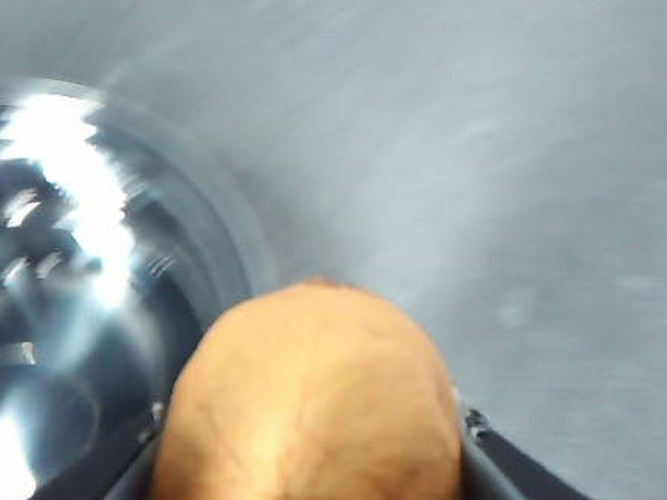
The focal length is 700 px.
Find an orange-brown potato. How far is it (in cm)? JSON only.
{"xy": [305, 474], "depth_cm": 9.0}
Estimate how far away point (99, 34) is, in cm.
49.0
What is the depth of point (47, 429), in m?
0.385
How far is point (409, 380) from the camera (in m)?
0.102
